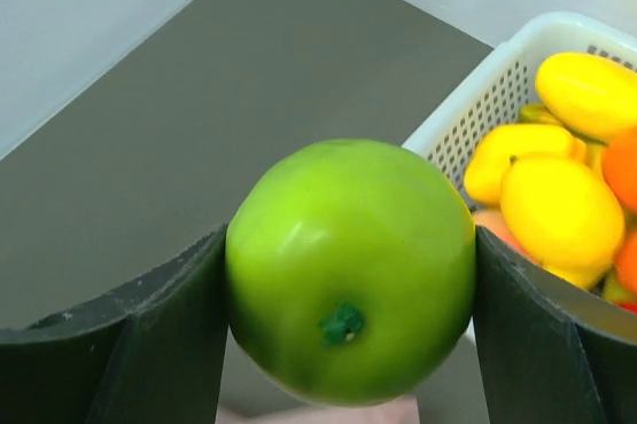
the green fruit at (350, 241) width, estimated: 6.5 centimeters
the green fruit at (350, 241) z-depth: 10.3 centimeters
